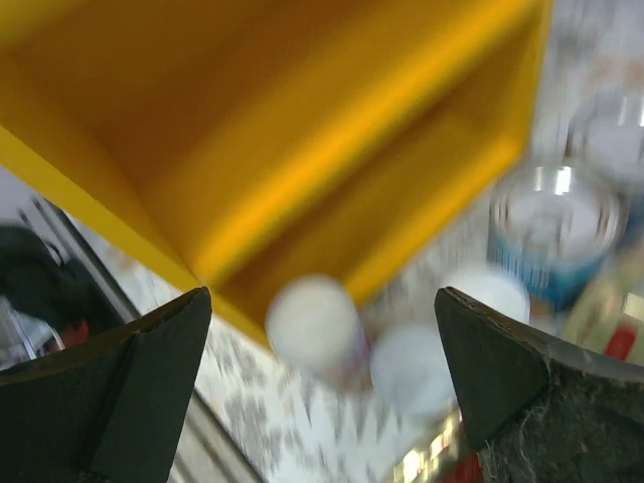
Operator: Panning a tight window horizontally from the lid at 410,372 toward the round silver-topped can at 555,221: is that a pan to the left or right?
Robot: right
Operator: Suppose the round silver-topped can at 555,221 gets bumped rightward in the photo. Does that move it toward the centre?
Robot: no
Operator: With y measured upward from the image's bottom edge, which of the round silver-topped can at 555,221 or the lid at 410,372 comes first when sorting by y descending?
Robot: the round silver-topped can
Operator: Measuring in pixels up from the bottom edge of the photo, is the round silver-topped can at 555,221 at a lesser height than the lid at 410,372?
Robot: no
